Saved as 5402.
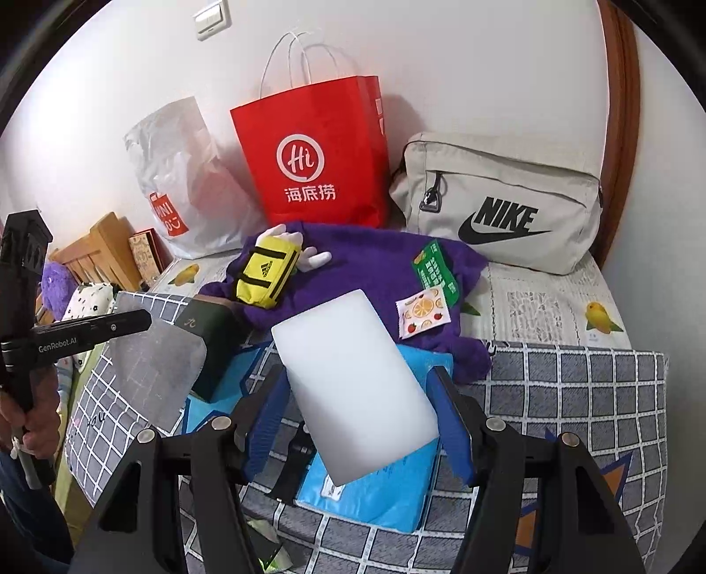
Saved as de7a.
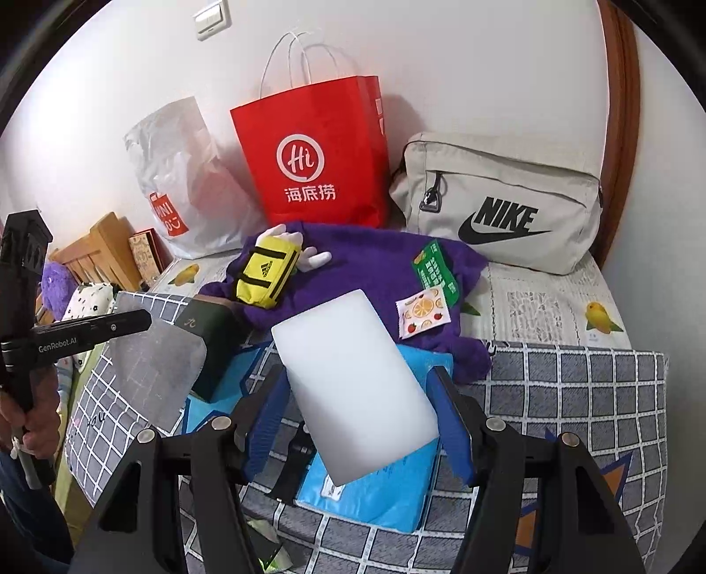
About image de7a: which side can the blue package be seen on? left
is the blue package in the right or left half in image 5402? left
